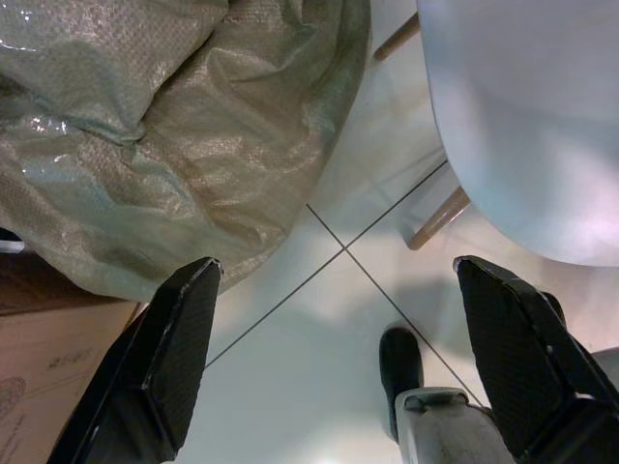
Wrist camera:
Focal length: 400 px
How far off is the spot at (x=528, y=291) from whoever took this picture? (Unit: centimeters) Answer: about 8 centimeters
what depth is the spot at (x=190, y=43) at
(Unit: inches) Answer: about 12 inches
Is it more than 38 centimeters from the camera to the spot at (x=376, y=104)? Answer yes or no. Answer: yes
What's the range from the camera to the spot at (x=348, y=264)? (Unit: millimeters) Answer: about 686 millimeters
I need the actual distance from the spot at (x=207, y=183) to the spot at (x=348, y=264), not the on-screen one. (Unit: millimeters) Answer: about 332 millimeters
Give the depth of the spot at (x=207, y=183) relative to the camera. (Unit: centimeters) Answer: about 43 centimeters
